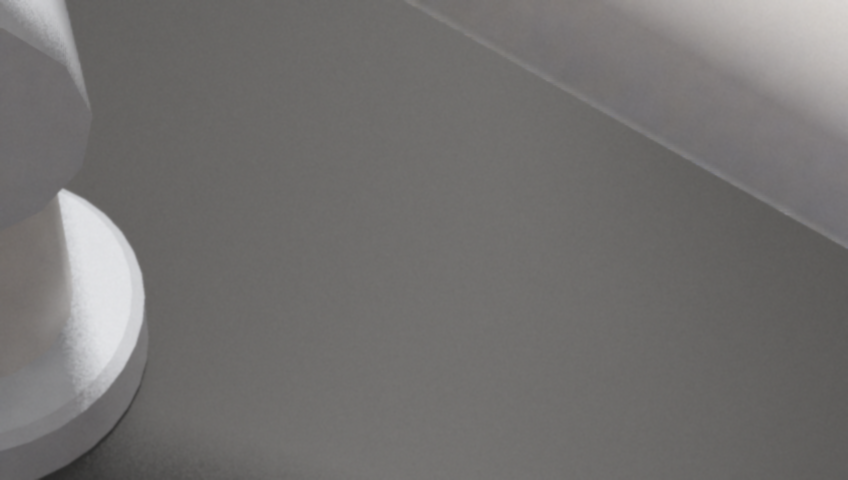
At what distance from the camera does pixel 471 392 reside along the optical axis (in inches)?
18.93

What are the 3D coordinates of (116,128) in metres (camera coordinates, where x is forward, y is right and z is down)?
(0.532, -0.126, -0.046)

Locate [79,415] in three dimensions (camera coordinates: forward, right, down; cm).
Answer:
(42.3, -11.3, 5.7)

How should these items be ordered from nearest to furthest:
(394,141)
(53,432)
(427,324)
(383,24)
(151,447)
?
(53,432) → (151,447) → (427,324) → (394,141) → (383,24)

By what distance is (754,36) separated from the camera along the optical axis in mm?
172

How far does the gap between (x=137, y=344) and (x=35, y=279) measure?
5.6cm

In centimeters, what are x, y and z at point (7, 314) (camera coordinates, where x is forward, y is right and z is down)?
(39.8, -12.8, 2.3)

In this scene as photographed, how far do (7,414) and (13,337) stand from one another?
0.086 ft

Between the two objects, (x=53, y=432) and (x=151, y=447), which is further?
(x=151, y=447)

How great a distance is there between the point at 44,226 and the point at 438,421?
0.529ft

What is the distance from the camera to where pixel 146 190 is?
516 mm

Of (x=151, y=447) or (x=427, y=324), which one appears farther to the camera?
(x=427, y=324)

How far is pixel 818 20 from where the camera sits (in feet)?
0.556

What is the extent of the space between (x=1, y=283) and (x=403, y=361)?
158 mm

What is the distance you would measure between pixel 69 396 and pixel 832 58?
311 mm

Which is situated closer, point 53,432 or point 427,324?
point 53,432

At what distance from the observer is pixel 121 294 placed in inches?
17.56

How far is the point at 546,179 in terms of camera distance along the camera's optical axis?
0.544 metres

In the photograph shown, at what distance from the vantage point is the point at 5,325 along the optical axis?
40.1 centimetres

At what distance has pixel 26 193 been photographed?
0.330 metres

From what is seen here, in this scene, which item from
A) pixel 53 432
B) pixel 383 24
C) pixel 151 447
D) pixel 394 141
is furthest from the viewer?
pixel 383 24

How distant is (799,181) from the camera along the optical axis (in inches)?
7.50

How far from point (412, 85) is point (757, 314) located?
0.176 metres
